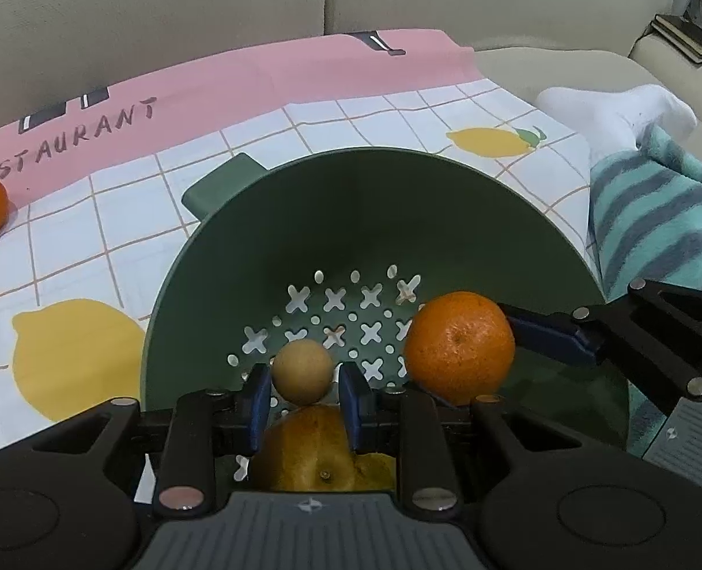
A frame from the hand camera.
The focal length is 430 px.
how far away is pixel (472, 171) from pixel (235, 364)
Give it in centimeters.
=> 14.3 cm.
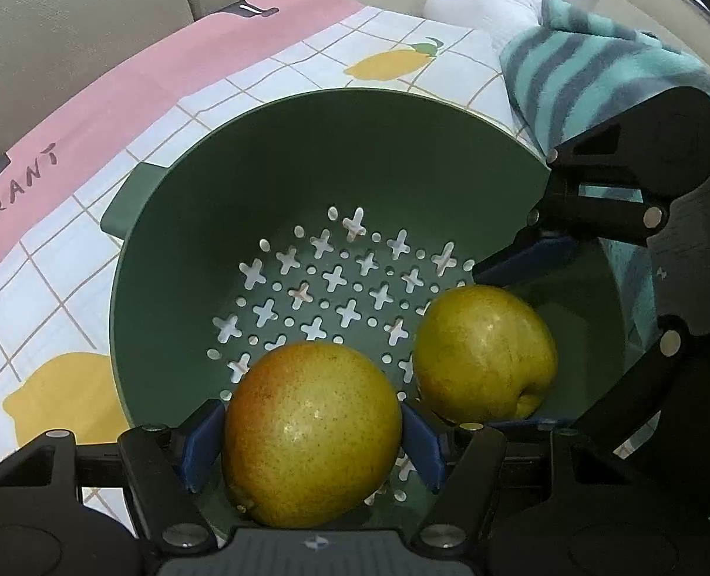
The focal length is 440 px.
how far away is pixel (271, 390) from pixel (303, 475)
Give it in centimeters.
=> 2.7 cm.
